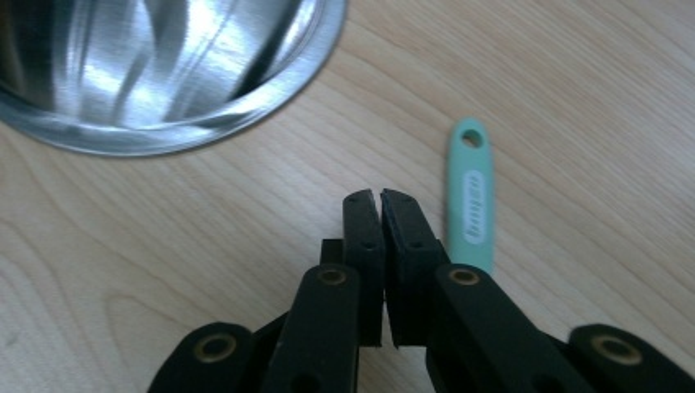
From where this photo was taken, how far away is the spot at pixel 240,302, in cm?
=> 11
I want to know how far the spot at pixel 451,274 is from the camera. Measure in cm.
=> 7
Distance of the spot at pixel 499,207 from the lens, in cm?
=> 12
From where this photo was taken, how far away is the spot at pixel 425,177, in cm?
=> 12
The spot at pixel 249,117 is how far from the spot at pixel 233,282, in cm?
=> 6
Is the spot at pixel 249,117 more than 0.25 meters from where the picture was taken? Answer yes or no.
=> No.
